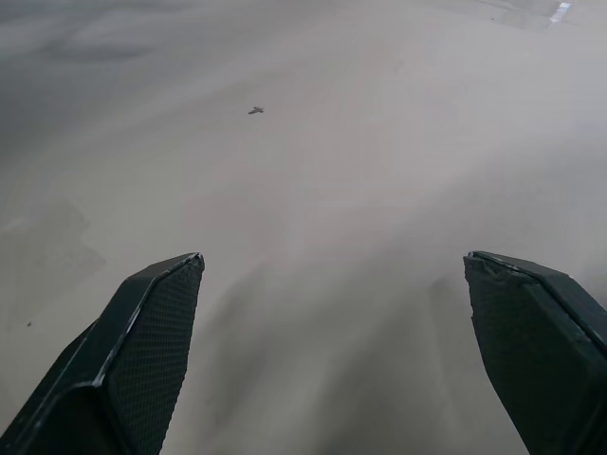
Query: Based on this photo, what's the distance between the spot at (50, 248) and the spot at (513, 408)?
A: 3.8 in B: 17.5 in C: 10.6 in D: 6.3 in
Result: D
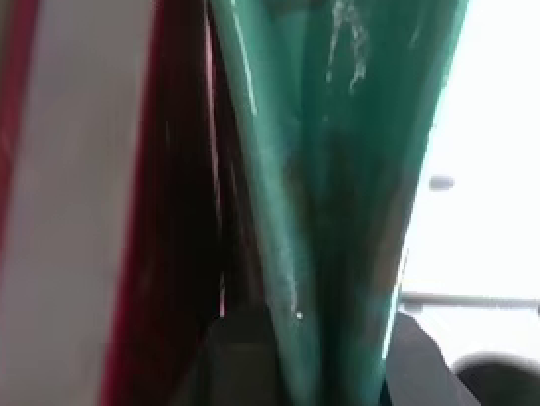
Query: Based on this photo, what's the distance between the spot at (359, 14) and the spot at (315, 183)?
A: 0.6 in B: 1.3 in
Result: A
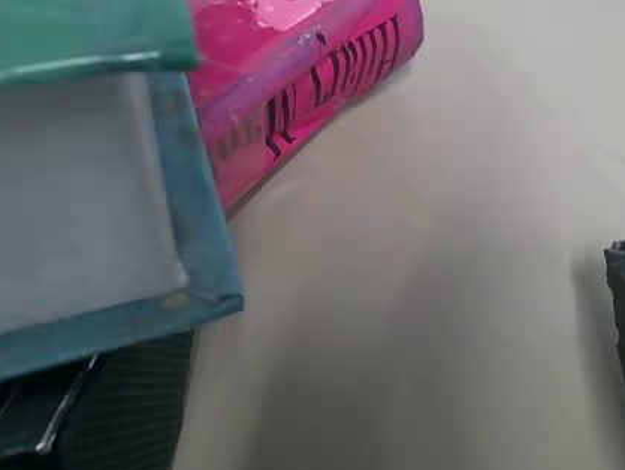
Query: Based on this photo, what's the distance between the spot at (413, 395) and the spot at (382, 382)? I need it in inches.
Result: 0.2 in.
